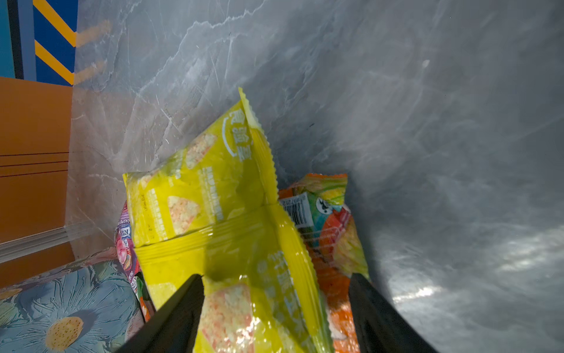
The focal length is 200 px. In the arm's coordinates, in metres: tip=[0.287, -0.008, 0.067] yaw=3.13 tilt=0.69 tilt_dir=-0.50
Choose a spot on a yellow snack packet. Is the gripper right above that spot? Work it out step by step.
Yellow snack packet: at (212, 226)
Where the gripper would land: (273, 284)
Gap right in the image ≈ -0.030 m
Gap up in the image ≈ 0.023 m
Image right, in the arm's axes = (cos(yaw), sin(yaw)) = (cos(3.13), sin(3.13)) = (-1.000, 0.012)
Image up, in the arm's axes = (-sin(yaw), cos(yaw)) = (-0.012, -1.000)
Move = gap right * image right + gap up * image up = -0.030 * (-1.000, 0.012) + 0.023 * (-0.012, -1.000) = (0.030, -0.023) m
New position = tip + move = (0.287, -0.008) + (0.030, -0.023) = (0.317, -0.031) m
Distance to move = sqrt(0.030^2 + (-0.023)^2) = 0.038 m
Lined up (within 0.02 m)? 0.038 >= 0.02, so no
